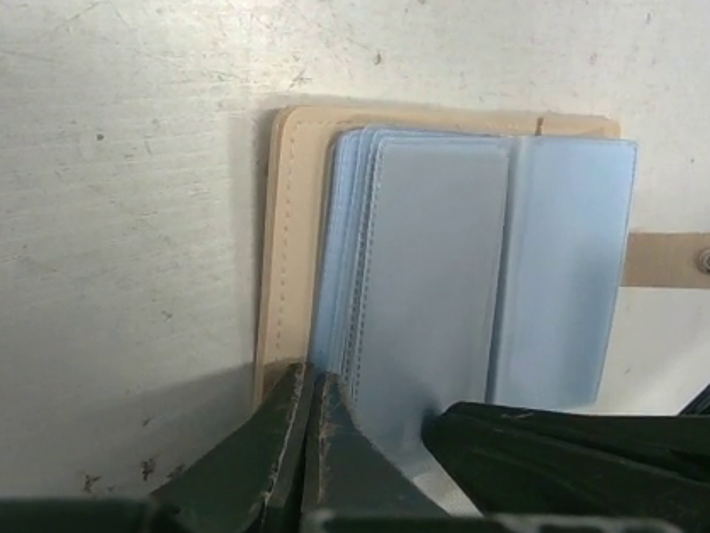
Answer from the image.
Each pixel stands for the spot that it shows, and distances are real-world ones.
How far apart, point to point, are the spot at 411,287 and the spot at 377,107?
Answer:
4.3 cm.
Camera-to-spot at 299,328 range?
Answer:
14.7 cm.
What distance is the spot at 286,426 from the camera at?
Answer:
10.4 cm.
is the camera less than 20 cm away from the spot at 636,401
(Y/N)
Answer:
N.
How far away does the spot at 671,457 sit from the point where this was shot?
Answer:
14.2 cm.
